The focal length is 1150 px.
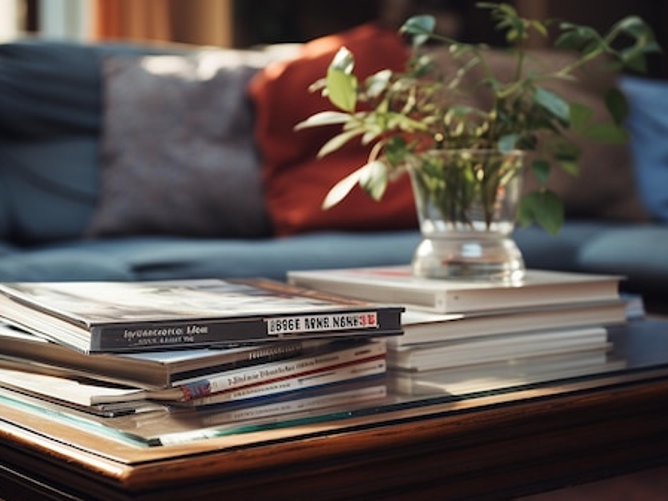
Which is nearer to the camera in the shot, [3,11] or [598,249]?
[598,249]

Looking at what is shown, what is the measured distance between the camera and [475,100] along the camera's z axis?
2811mm

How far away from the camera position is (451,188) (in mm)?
1210

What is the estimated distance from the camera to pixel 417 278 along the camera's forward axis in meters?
1.22

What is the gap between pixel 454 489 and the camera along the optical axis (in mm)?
834

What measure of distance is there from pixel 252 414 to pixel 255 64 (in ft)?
6.27

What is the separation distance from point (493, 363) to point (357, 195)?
1.50m

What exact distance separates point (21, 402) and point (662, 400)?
1.74ft

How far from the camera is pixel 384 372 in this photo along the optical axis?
97 centimetres

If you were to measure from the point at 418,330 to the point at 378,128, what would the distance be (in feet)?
0.93

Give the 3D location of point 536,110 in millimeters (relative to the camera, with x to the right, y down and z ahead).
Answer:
(216, -149, 1232)

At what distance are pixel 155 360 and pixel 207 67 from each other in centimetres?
186

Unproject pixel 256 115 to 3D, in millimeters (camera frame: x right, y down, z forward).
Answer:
(-175, -306, 2593)

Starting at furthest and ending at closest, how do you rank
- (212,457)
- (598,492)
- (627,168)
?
(627,168), (598,492), (212,457)

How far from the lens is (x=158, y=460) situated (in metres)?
0.68

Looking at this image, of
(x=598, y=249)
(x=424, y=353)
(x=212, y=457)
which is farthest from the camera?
(x=598, y=249)

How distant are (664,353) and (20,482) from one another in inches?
26.0

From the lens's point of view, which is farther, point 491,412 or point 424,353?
point 424,353

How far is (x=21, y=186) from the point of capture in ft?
7.84

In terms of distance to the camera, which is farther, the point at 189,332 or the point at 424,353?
the point at 424,353

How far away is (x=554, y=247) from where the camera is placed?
2436mm

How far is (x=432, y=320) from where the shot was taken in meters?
1.04

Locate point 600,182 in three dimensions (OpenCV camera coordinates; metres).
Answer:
(0.67, -0.17, 2.91)
